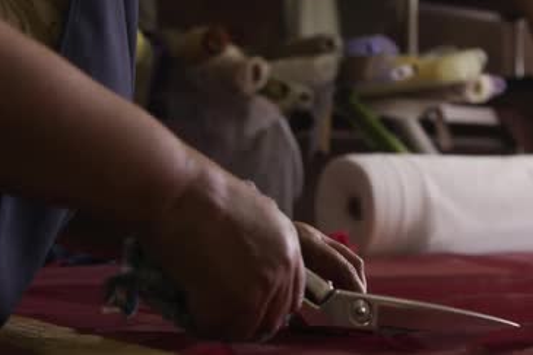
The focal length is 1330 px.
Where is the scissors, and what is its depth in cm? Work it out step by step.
Pixel: (384, 313)
Endpoints: (305, 301), (516, 325)
Size in the image = √((516 − 305)² + (325 − 301)²) = 212 px
True size ≈ 15.0 cm
Distance from the camera = focal length × true size / size in the image = 1330 × 15.0 / 212 = 94.1 cm
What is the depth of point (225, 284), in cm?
84.7
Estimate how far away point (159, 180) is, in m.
0.831
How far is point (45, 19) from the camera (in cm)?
91.5
